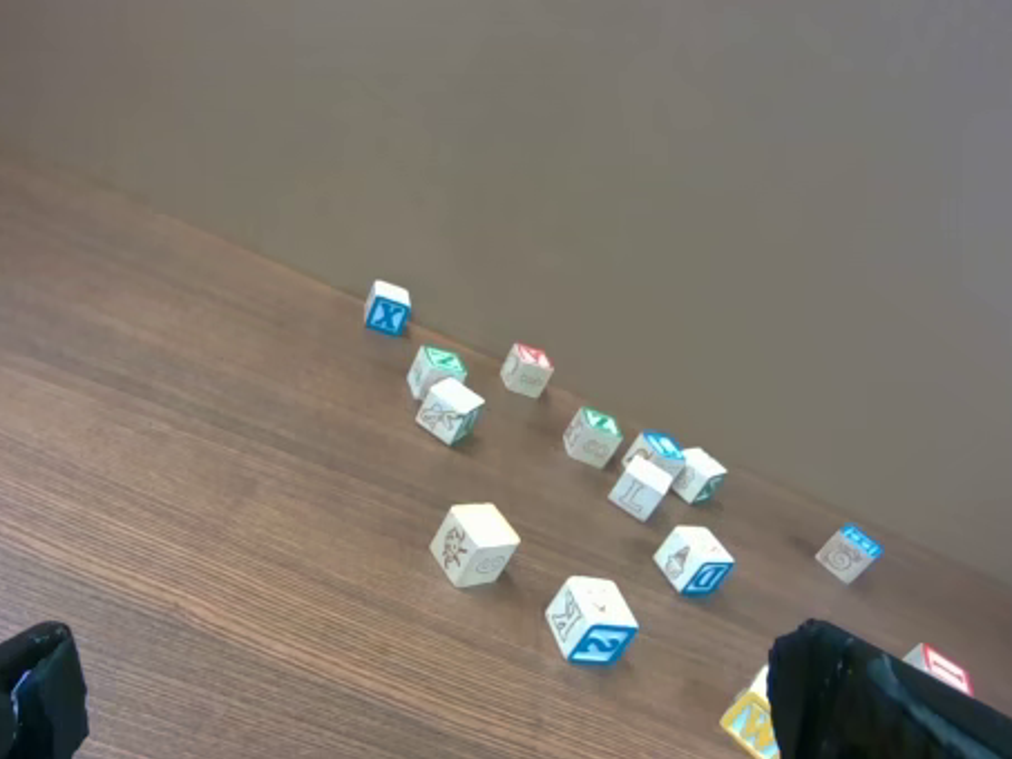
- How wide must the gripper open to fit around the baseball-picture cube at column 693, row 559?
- Approximately 43 mm.
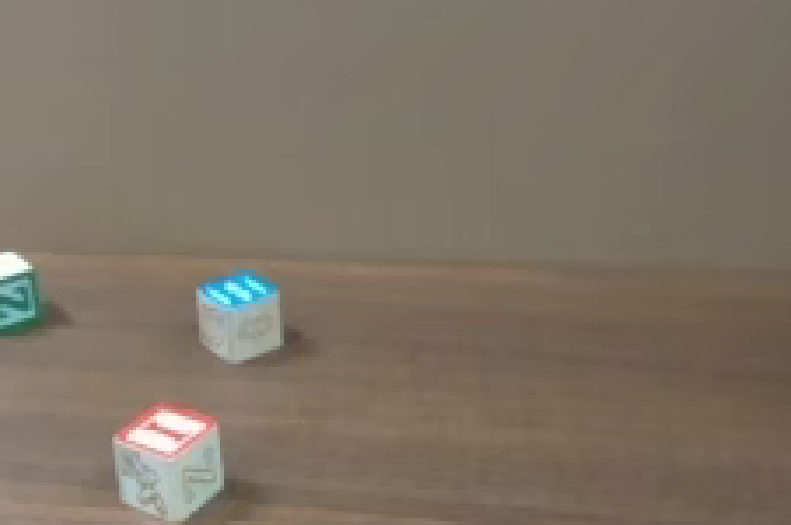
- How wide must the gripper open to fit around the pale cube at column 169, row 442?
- Approximately 39 mm.
